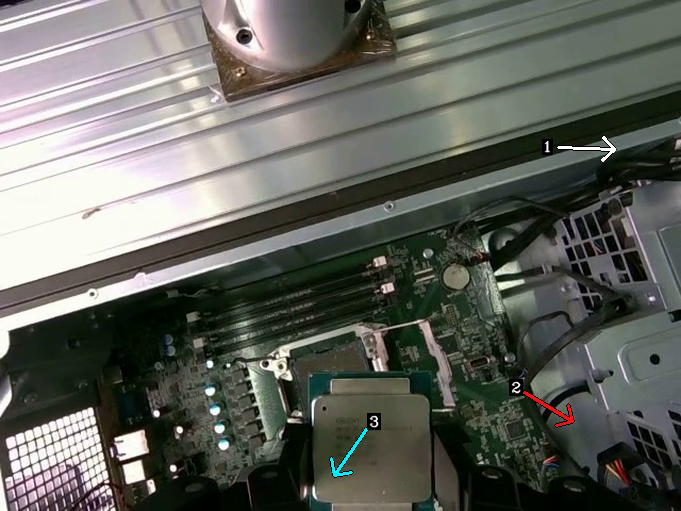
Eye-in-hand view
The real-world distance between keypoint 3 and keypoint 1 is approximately 18.0 cm.
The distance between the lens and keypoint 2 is 32.7 cm.
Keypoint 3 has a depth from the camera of 14.2 cm.
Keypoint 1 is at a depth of 18.6 cm.
